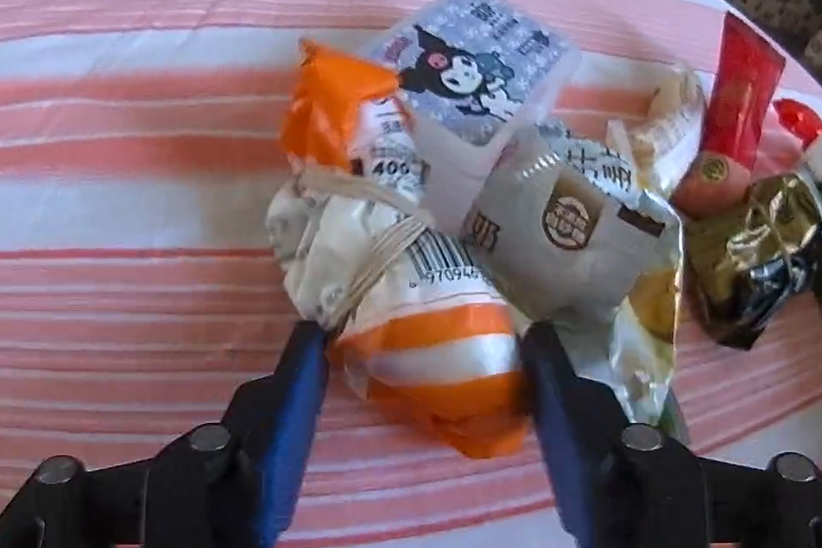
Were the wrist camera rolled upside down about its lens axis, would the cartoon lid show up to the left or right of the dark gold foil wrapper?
Right
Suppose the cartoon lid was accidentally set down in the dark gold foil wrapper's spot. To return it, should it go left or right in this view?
Left
